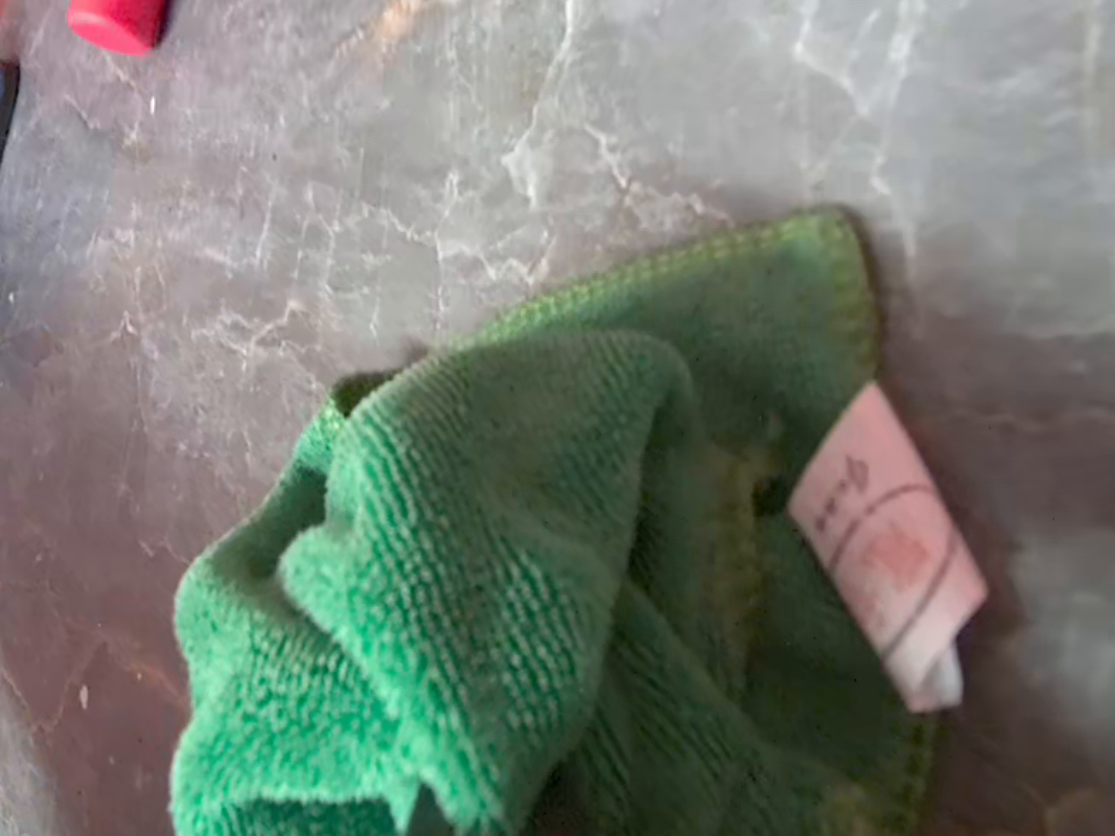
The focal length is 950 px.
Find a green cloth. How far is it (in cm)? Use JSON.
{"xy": [522, 584], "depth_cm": 8.8}
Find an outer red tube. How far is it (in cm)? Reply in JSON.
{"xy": [116, 6], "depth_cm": 32.5}
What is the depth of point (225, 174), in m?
0.286
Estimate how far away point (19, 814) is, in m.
0.311
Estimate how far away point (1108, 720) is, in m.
0.103
